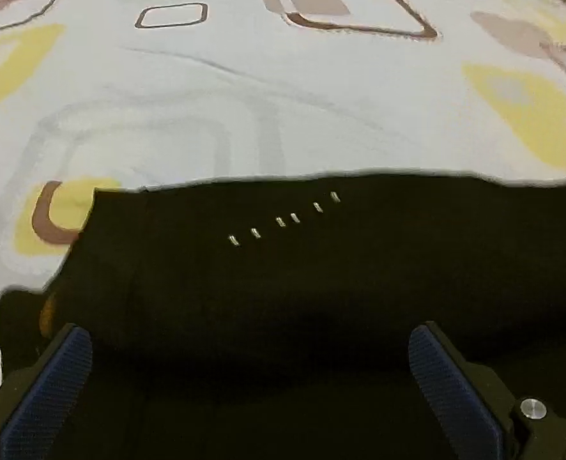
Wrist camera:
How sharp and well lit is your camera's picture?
The picture is soft and a bit blurry, with the darker areas losing most of their detail.

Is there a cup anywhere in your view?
No, there isn't.

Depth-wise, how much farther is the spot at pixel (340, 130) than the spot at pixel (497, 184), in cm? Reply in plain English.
The depth gap between the spot at pixel (497, 184) and the farther spot at pixel (340, 130) is 5.6 centimetres.

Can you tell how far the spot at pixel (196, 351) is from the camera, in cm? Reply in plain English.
The camera sees the spot at pixel (196, 351) at a depth of 18.1 centimetres.

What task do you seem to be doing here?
You seem to be handling a piece of dark cloth, perhaps to fold or straighten it.

